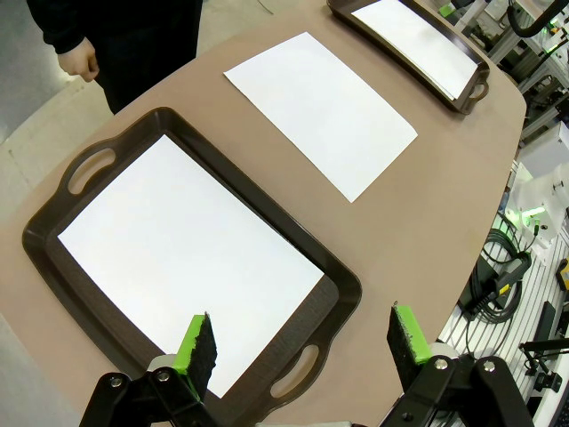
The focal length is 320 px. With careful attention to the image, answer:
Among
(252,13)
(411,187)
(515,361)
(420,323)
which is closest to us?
(420,323)

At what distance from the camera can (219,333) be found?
37.1cm

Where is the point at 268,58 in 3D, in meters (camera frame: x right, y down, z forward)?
(-0.027, -0.282, 0.525)

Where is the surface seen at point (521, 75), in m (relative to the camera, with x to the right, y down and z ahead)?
(1.853, -1.108, 1.846)

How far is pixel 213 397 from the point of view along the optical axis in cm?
34.5

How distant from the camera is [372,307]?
43.2 centimetres

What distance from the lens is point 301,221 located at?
1.465ft

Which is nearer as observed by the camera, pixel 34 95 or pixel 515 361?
pixel 515 361

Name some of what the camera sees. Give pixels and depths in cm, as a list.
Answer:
- sheet (320,107): 51.5 cm

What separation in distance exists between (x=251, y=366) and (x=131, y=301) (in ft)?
0.55

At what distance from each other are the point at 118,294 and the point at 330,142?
1.242 ft

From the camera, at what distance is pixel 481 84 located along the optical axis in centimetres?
64.9

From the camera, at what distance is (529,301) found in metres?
0.71

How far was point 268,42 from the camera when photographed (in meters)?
0.54

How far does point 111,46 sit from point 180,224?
48.5 centimetres

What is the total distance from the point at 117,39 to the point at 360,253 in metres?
0.65

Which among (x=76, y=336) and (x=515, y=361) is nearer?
(x=76, y=336)

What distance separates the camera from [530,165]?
1.47 m
